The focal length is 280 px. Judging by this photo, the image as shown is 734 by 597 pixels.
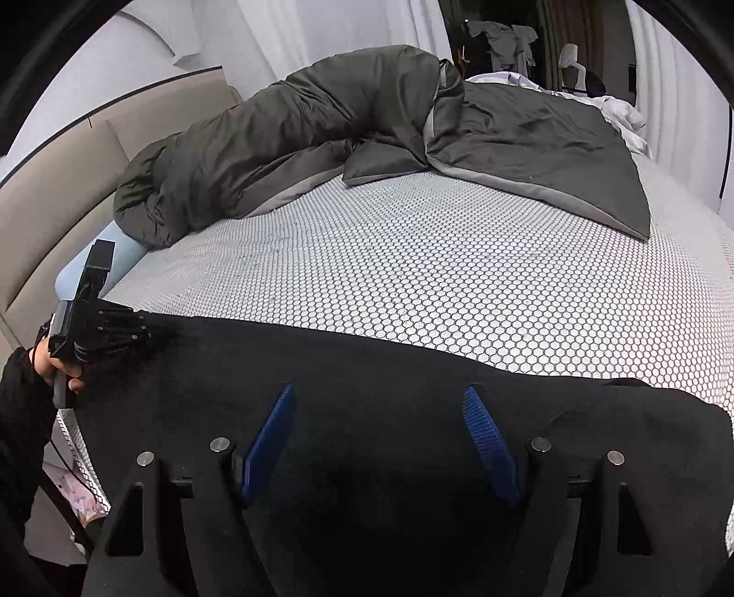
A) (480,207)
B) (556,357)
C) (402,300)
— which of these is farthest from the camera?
(480,207)

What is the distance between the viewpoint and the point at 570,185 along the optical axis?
343 millimetres

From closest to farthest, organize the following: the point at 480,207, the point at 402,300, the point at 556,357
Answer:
the point at 556,357
the point at 402,300
the point at 480,207

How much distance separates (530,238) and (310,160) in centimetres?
54.2

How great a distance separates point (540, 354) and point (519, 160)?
403 mm

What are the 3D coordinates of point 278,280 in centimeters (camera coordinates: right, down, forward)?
(-13.0, -4.5, 36.4)

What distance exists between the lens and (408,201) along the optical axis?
452 mm

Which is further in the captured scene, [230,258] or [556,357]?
[230,258]

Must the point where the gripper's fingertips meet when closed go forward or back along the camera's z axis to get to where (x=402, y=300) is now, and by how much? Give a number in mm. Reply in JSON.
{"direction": "forward", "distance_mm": 163}

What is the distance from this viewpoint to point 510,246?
0.314 meters

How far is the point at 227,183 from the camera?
576mm

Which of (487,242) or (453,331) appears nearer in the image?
(453,331)

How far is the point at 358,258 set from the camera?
0.359 meters

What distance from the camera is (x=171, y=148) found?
0.561 m

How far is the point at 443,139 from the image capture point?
0.521m

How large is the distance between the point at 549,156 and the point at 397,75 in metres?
0.385

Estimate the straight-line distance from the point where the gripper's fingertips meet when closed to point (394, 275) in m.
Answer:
0.210

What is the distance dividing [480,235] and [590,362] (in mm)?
216

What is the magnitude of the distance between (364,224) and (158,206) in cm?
69.7

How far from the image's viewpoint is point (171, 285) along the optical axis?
1.437ft

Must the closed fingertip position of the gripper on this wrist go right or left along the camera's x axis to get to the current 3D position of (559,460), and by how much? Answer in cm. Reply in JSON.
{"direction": "right", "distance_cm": 5.4}

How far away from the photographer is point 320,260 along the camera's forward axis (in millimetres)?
377

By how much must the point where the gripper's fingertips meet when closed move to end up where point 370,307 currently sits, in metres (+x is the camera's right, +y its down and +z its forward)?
(-0.005, -0.043, 0.166)

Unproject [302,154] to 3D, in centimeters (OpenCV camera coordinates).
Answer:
(-18.2, -39.8, 61.1)

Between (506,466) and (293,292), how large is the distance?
0.311 m

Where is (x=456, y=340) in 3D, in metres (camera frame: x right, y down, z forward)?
(0.072, 0.023, 0.240)

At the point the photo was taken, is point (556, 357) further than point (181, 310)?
No
